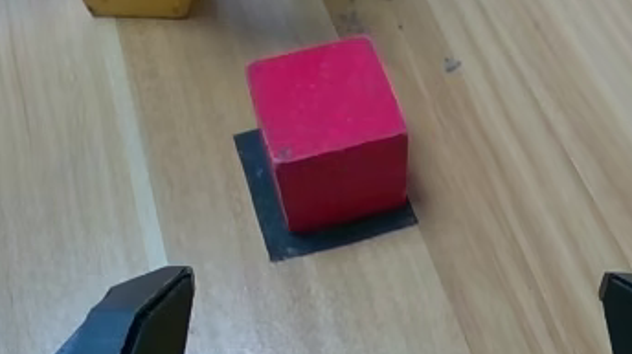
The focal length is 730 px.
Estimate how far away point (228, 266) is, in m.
0.229
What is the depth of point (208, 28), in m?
0.279
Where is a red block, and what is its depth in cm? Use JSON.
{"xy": [324, 99], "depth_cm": 20.9}
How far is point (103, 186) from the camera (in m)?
0.246
